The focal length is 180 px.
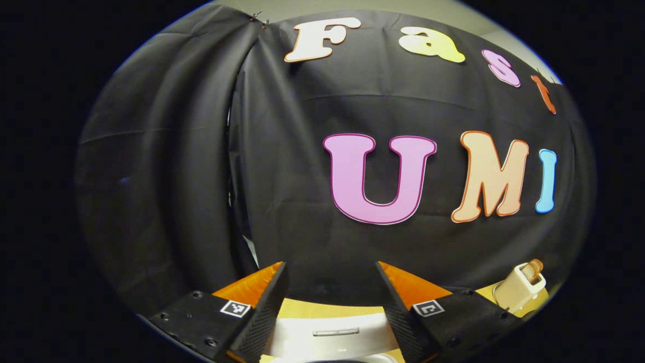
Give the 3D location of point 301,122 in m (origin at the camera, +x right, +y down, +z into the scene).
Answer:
(-0.060, -0.193, 0.474)

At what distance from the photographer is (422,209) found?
418 mm

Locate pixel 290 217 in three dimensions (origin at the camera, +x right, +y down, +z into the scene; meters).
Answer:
(-0.090, 0.116, 0.480)

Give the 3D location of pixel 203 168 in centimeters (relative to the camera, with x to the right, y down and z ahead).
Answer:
(-31.1, -4.2, 38.4)

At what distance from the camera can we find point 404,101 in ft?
1.243

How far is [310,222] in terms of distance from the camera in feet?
1.598

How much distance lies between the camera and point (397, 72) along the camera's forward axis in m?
0.369

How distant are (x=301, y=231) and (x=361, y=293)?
0.355 m

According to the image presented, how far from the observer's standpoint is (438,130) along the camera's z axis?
0.360m

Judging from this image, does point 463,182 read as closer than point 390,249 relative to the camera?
Yes

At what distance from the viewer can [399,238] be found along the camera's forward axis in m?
0.453

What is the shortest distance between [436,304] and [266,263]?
554 mm

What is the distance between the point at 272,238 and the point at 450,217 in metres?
0.526

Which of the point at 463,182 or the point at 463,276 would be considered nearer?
the point at 463,182

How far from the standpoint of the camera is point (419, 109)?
36.8cm

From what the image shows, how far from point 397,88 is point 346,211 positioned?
41.7 cm

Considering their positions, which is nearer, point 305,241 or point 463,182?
point 463,182

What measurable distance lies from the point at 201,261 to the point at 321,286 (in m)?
0.404

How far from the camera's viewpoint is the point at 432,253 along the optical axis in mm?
427

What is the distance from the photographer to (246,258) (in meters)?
0.492

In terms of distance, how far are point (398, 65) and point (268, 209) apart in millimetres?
602
